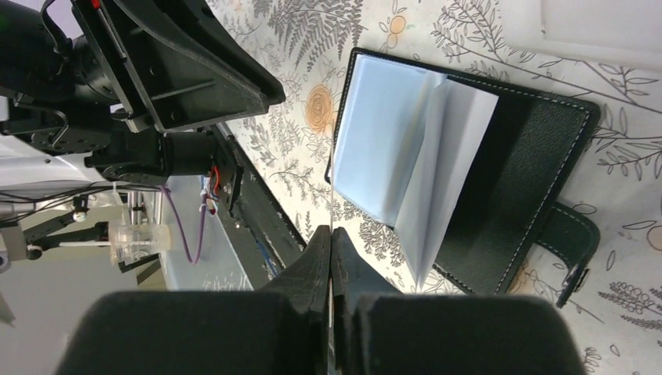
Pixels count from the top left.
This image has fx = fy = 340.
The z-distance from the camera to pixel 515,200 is 6 in.
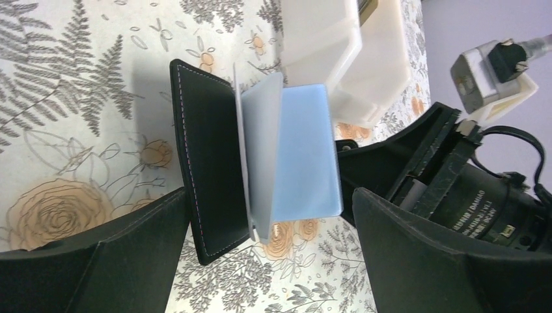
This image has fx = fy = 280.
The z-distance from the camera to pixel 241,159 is 7 in.
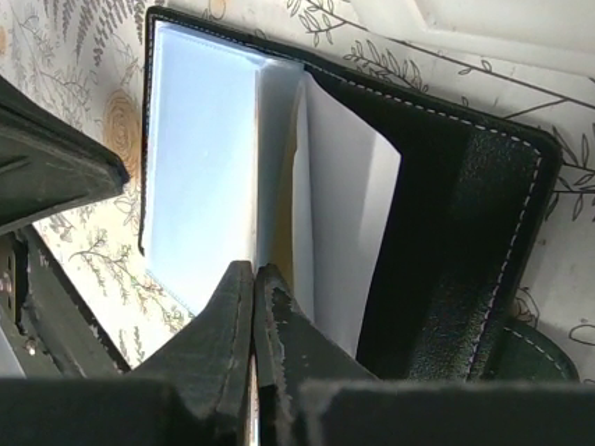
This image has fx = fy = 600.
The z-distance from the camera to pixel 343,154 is 6 in.
